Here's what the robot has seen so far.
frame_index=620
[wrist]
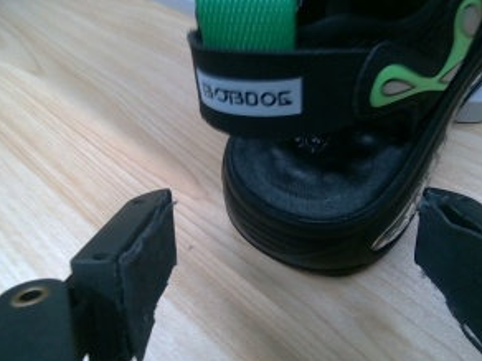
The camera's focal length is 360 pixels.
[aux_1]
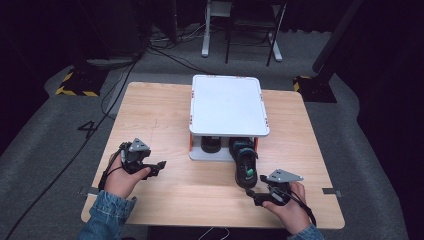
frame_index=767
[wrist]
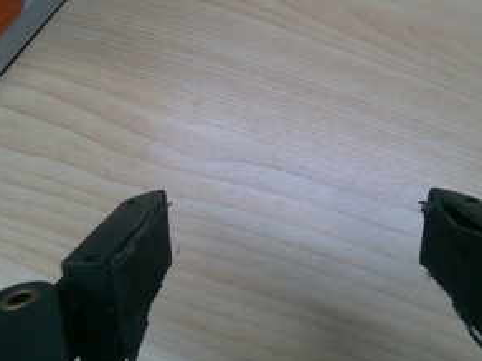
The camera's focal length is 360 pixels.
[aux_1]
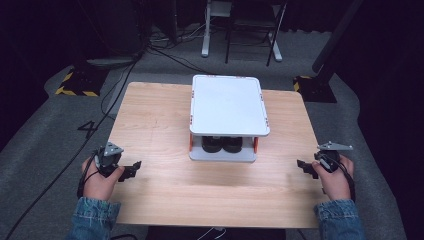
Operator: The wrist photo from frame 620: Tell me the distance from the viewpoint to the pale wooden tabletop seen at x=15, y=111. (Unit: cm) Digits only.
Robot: 20
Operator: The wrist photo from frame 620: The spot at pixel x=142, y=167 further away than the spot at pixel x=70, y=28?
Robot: No.
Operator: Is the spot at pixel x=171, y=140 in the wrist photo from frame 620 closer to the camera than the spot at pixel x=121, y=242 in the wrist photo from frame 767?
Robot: No.
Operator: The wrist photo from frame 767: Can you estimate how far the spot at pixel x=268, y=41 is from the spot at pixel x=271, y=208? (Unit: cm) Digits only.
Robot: 9
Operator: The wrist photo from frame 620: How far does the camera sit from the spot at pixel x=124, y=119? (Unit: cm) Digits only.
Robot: 19
